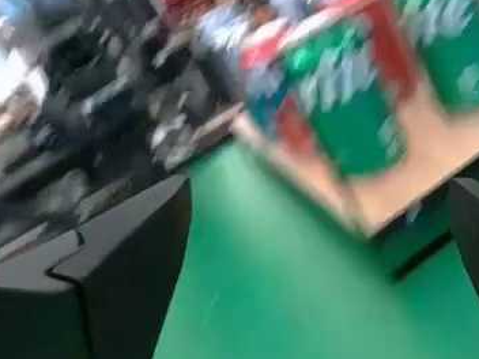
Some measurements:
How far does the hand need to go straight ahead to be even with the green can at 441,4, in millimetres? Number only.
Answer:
241
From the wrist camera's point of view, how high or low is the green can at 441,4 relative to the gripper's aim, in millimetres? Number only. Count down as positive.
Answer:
-21
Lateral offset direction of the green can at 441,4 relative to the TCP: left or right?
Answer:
right
